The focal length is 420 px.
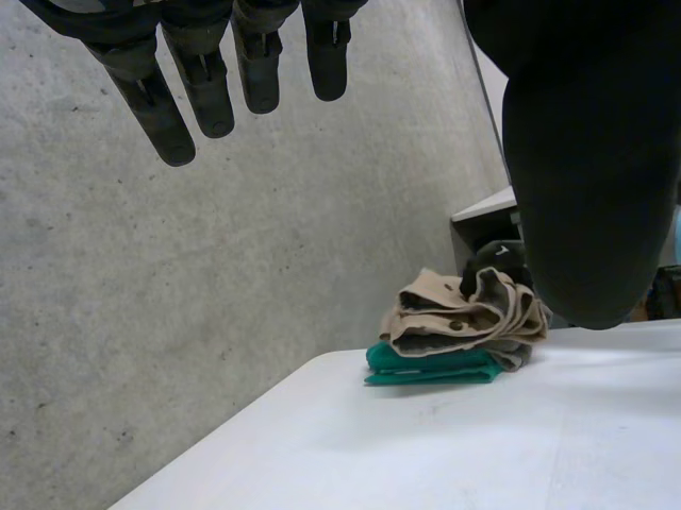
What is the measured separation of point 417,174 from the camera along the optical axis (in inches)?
60.93

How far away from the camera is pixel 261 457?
560mm

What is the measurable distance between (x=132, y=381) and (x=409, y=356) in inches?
16.29

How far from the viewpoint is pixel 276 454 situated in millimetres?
553

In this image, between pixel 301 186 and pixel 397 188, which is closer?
pixel 301 186

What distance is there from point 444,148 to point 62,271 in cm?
157.5

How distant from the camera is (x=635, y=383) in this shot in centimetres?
44.8

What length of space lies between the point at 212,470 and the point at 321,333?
446 millimetres

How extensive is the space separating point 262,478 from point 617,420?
394 mm

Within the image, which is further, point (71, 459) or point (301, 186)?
point (301, 186)

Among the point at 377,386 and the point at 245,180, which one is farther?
the point at 245,180

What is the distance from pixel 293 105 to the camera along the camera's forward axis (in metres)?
1.05

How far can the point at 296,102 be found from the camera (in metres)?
1.07

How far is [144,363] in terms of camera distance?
64.4 centimetres

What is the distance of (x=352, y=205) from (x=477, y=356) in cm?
69.7

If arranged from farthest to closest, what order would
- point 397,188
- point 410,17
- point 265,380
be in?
1. point 410,17
2. point 397,188
3. point 265,380

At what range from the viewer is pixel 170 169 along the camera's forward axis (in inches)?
29.39

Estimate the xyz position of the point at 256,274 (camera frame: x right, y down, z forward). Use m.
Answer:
(-0.174, 0.033, 0.858)

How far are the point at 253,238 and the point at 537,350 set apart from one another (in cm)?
56.6

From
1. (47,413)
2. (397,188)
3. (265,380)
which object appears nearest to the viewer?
(47,413)

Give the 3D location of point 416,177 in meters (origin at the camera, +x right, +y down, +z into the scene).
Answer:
(0.275, -0.297, 1.533)

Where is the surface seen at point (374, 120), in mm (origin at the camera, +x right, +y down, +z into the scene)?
(106, -453, 1367)

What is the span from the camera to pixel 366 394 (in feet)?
2.10
